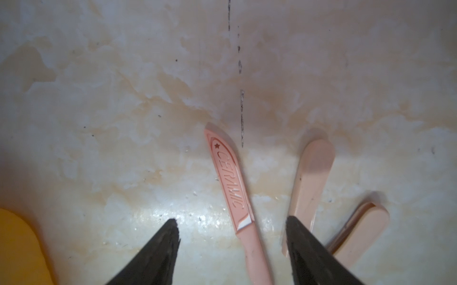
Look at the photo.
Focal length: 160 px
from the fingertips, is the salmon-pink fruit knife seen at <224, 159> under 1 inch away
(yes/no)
No.
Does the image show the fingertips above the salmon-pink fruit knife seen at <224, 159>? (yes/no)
No.
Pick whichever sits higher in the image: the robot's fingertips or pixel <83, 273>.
The robot's fingertips.
